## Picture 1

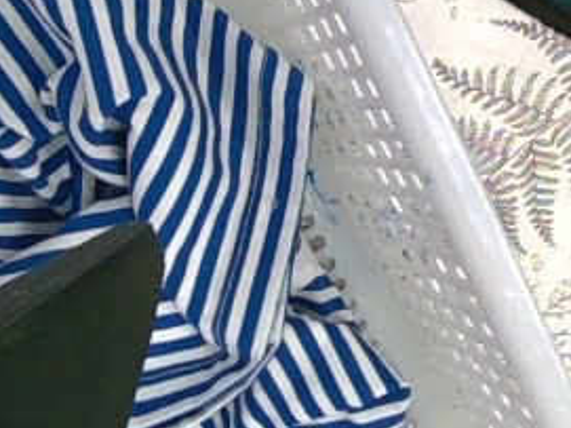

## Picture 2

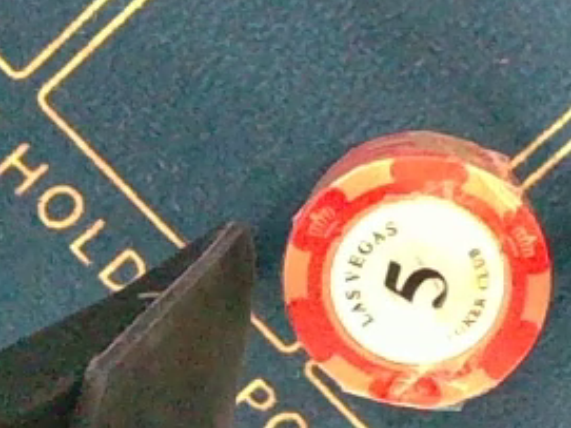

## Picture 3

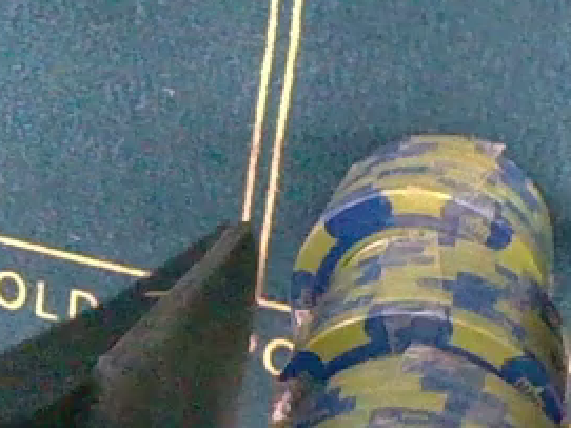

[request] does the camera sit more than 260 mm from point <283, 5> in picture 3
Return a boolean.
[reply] false
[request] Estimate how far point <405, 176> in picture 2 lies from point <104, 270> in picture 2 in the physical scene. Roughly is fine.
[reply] I'd say 59 mm.
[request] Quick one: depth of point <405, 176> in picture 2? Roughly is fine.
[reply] I'd say 129 mm.
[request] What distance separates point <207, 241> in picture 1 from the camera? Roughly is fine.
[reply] Point <207, 241> in picture 1 sits about 307 mm away.
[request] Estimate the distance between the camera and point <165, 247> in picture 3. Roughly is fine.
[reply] Looks like 174 mm.
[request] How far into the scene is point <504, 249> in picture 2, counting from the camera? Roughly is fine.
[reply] Approximately 128 mm.
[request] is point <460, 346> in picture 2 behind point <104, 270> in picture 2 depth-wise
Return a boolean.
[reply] false
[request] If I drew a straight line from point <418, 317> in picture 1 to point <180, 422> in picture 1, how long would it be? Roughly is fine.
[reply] Around 91 mm, point to point.
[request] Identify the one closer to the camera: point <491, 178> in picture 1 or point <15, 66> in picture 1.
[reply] Closer: point <15, 66> in picture 1
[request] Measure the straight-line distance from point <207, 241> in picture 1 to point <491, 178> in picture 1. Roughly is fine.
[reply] ~125 mm
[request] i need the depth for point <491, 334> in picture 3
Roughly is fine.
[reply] 114 mm or so.
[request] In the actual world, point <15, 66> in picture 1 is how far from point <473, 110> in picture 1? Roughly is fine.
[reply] Somewhere around 169 mm.
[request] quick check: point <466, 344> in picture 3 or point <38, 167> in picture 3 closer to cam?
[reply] Point <466, 344> in picture 3 sits closer.
